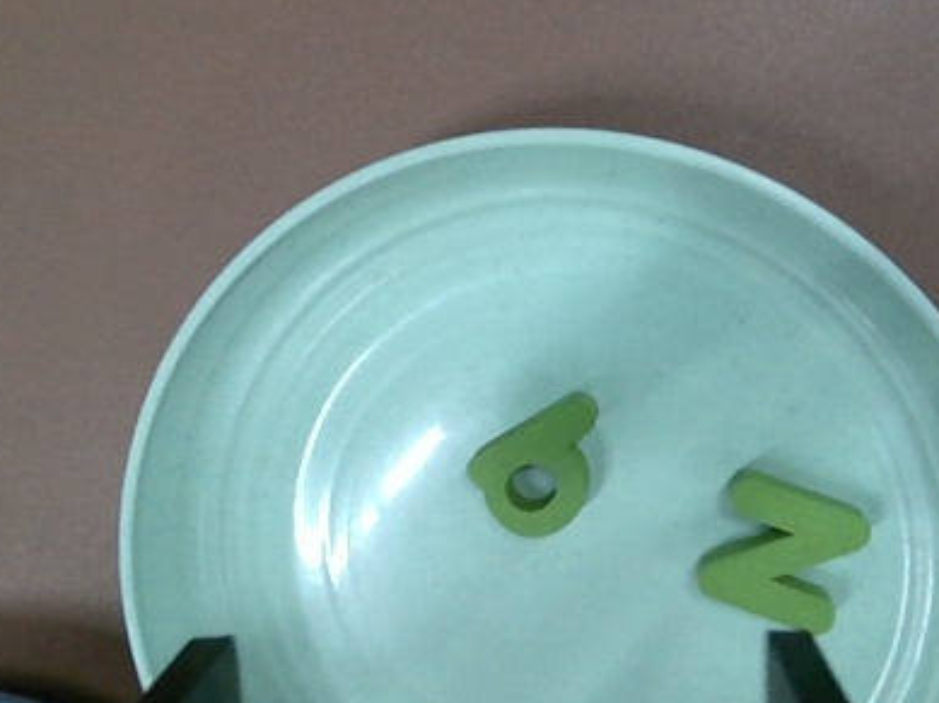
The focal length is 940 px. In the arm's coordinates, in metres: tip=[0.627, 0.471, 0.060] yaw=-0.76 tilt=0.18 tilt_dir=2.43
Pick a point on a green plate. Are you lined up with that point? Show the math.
Green plate: at (496, 701)
Where the gripper would land: (562, 534)
Gap right in the picture: about -0.016 m
Gap up in the picture: about -0.043 m
Picture right, in the arm's axes = (cos(yaw), sin(yaw)) = (cos(-0.76), sin(-0.76)) = (0.725, -0.689)
Picture up, in the arm's axes = (-sin(yaw), cos(yaw)) = (0.689, 0.725)
Move = gap right * picture right + gap up * picture up = -0.016 * (0.725, -0.689) + (-0.043) * (0.689, 0.725) = (-0.041, -0.020) m
New position = tip + move = (0.627, 0.471) + (-0.041, -0.020) = (0.586, 0.451) m
Length of the move = sqrt((-0.041)^2 + (-0.020)^2) = 0.046 m
Lined up (within 0.02 m)? 0.046 >= 0.02, so no
